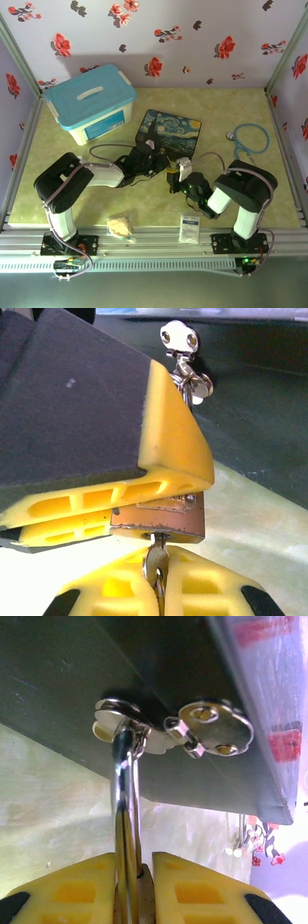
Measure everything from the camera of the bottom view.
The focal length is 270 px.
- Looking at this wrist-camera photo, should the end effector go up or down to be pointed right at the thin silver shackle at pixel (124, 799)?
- up
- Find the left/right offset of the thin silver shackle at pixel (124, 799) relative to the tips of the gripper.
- left by 0.3 centimeters
